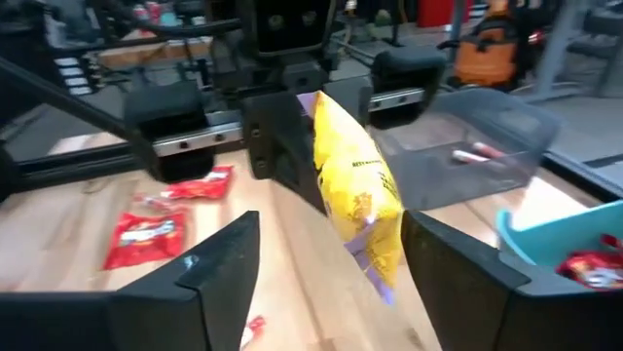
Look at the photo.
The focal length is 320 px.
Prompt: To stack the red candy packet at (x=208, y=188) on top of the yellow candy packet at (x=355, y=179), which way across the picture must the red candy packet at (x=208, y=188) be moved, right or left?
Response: Right

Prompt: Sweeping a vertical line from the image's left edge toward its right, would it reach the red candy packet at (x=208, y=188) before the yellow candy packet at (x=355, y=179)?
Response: Yes

